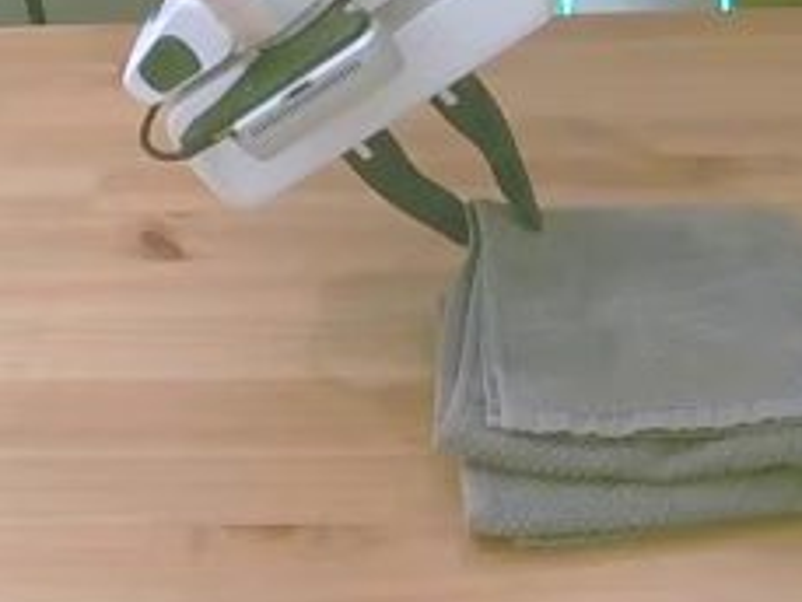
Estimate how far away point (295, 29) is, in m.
0.637
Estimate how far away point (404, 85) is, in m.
0.656
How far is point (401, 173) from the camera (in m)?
0.694
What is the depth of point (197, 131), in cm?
67.3
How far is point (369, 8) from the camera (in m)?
0.637
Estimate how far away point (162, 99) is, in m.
0.659
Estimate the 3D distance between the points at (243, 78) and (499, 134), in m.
0.129
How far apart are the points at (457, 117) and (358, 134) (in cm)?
5.0
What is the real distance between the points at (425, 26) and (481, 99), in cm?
5.8
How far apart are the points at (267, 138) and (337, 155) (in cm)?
3.7
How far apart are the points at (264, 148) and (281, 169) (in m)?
0.015
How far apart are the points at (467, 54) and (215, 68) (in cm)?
11.8
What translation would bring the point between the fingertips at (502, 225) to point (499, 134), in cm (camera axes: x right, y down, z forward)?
-0.3, -4.8, -3.9
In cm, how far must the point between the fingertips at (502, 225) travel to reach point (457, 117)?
7.9
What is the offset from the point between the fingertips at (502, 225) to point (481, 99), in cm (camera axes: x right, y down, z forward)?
-1.2, -6.6, -4.5
